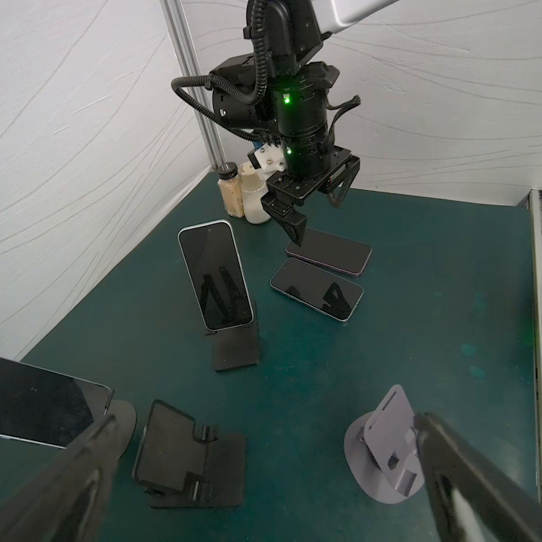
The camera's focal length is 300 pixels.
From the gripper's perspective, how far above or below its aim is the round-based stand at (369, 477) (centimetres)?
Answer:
Down by 25.7 cm.
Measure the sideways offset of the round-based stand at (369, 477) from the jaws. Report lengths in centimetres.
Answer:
Right by 11.5 cm.
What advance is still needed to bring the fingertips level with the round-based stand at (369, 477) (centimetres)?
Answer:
13.2 cm.
